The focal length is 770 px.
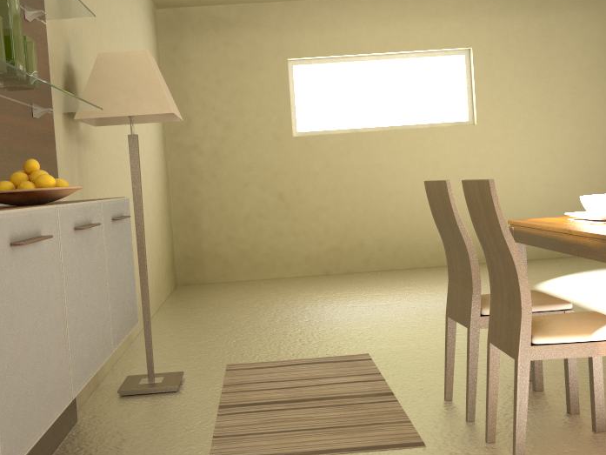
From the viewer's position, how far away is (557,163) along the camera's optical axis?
8.54m

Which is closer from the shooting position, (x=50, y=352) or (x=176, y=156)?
(x=50, y=352)

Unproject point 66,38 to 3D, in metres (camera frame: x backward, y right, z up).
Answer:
(-4.05, -1.25, 1.00)

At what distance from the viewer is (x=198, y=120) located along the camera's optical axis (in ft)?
27.2

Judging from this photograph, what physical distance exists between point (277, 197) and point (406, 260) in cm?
158

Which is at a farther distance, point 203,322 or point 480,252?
point 480,252

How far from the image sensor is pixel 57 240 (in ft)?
7.13

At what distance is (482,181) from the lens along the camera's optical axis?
2.70 meters

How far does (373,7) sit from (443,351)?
193 inches

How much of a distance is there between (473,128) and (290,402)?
5.49 metres

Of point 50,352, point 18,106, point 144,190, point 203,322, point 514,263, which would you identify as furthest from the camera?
point 144,190

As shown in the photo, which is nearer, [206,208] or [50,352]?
[50,352]

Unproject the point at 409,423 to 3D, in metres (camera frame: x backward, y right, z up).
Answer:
(-3.29, 0.45, -0.83)

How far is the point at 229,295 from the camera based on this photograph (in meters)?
7.44

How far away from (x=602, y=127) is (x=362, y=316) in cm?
432

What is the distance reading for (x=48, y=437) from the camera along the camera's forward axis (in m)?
3.13

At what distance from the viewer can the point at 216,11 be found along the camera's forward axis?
8238 mm

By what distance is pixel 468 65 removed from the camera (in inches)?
336

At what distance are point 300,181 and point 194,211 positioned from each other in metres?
1.20

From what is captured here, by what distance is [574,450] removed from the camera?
9.42 feet

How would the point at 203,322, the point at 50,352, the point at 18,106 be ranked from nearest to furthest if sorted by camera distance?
the point at 50,352, the point at 18,106, the point at 203,322

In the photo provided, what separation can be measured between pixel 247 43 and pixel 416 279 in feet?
10.2

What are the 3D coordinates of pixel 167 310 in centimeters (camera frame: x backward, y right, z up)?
(-678, -119, -73)
